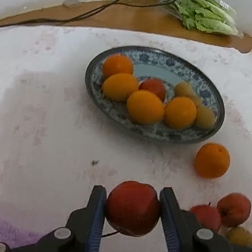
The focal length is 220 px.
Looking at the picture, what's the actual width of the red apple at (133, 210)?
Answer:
2.9 cm
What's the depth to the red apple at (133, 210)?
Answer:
10.3 cm
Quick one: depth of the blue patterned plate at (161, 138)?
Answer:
21.2 cm
